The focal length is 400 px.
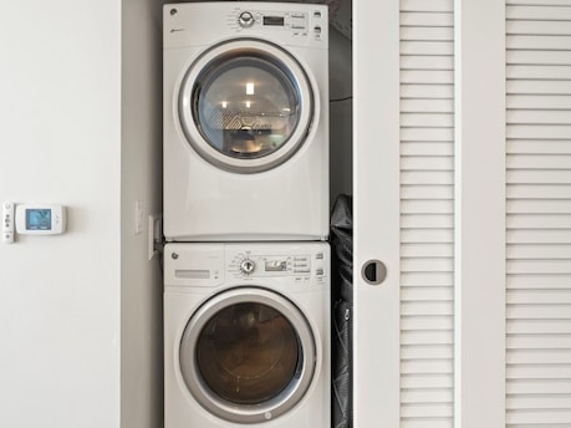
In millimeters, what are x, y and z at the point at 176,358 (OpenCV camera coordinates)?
(-407, 534, 1464)

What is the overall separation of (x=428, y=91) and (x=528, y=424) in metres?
1.09

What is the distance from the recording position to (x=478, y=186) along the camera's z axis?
1.29 meters

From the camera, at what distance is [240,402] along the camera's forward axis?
5.07ft

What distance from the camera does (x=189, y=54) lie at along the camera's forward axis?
57.9 inches

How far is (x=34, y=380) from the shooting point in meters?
1.18

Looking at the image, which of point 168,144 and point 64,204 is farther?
point 168,144

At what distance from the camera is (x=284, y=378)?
61.6 inches

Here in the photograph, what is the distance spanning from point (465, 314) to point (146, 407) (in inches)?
46.4

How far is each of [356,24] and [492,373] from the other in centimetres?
116

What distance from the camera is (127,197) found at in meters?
1.26

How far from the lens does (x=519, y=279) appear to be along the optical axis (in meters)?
1.33

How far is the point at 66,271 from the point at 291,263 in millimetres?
768

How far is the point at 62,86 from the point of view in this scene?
1159mm

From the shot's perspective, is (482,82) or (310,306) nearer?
(482,82)

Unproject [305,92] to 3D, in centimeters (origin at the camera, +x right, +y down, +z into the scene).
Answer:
(7, -45, 148)

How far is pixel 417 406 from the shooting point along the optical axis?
1.33 meters

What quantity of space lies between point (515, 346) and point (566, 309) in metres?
0.20

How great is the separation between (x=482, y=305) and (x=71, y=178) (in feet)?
4.32

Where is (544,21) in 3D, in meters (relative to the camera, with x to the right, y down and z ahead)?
(0.80, -0.60, 1.32)
